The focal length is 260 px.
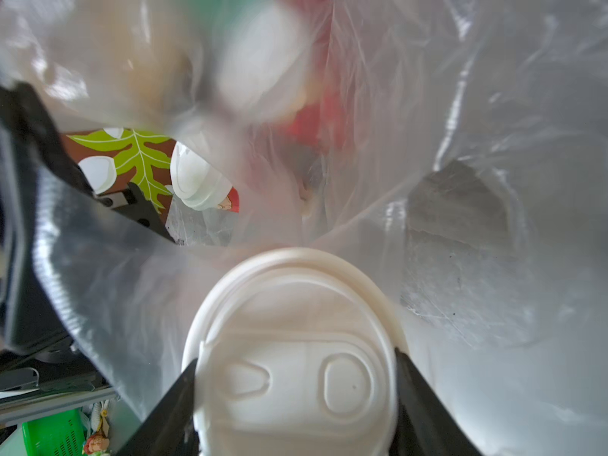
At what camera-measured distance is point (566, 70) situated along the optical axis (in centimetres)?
23.7

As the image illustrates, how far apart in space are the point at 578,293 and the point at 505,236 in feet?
0.192

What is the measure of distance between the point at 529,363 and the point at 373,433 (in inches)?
8.72

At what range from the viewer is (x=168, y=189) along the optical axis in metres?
0.690

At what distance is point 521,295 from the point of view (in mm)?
231

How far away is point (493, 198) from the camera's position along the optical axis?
25.2 cm

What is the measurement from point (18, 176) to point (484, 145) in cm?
32.4

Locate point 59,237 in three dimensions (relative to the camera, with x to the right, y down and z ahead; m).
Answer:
(-0.074, 0.003, 0.071)

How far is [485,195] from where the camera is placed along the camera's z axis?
25.6cm

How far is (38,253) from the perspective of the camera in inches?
2.71

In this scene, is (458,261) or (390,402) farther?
(458,261)

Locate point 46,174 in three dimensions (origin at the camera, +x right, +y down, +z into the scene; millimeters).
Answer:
(-67, -13, 61)

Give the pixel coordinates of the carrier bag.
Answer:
[491,99]

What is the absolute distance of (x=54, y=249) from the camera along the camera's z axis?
7.1 cm

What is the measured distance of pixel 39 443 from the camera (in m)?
0.556

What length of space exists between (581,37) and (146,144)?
746 millimetres

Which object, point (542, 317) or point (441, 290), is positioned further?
point (441, 290)

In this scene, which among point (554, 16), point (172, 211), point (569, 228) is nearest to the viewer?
point (569, 228)
